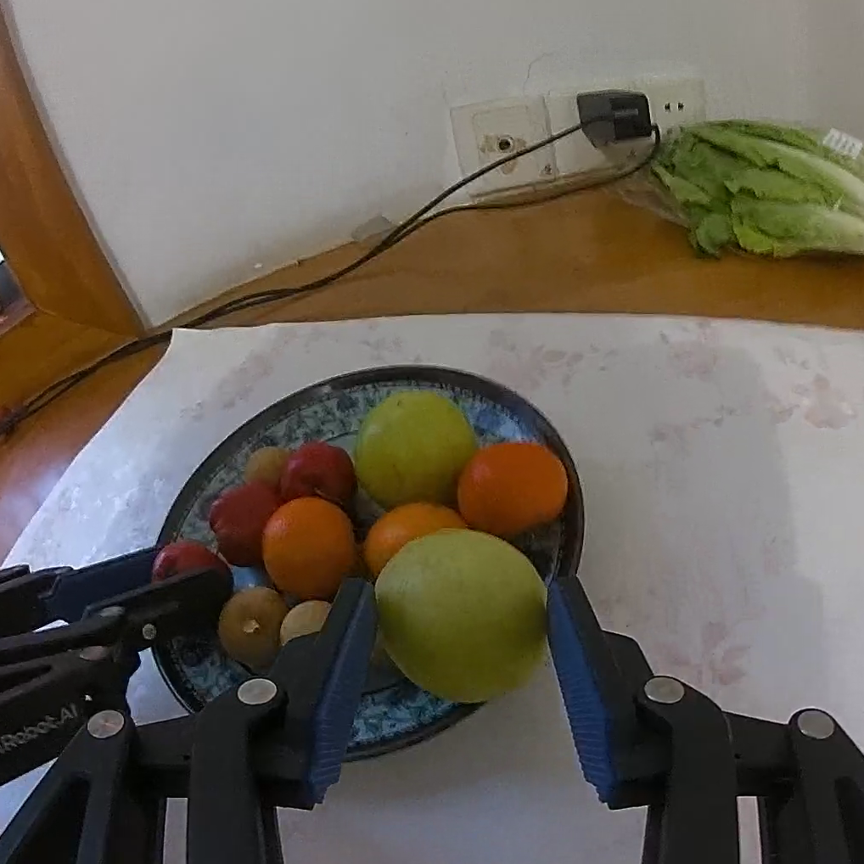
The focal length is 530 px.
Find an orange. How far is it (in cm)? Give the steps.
Position in the image: (513, 487)
Endpoints: (457, 490), (568, 490)
Apparent span = 568 - 457 = 111 px
True span ~ 3.5 cm
Distance from the camera = focal length * true span / apparent span = 530 * 3.5 / 111 = 16.7 cm
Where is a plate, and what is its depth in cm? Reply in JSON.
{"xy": [400, 713], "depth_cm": 14.3}
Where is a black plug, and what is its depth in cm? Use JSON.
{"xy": [612, 115], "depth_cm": 34.1}
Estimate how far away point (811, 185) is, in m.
0.268
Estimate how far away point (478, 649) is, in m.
0.119
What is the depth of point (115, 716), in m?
0.067
